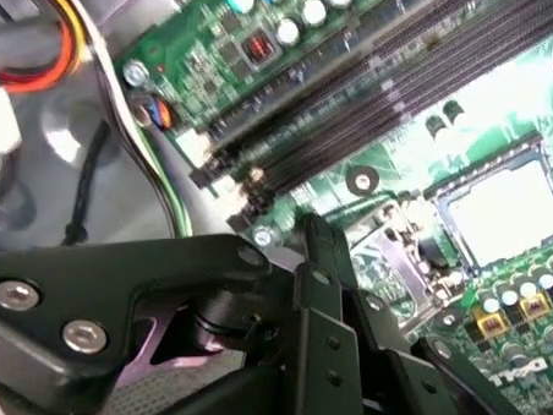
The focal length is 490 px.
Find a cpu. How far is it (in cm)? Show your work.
Pixel: (503, 211)
Edges: (462, 234), (550, 193)
Apparent size = sqrt((550 - 462)^2 + (234 - 193)^2) = 97 px
Physical size: about 3.3 cm
Distance = focal length * physical size / apparent size = 490 * 3.3 / 97 = 16.7 cm
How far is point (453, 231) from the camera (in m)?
0.180
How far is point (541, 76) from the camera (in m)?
0.153
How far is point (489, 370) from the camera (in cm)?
22.5
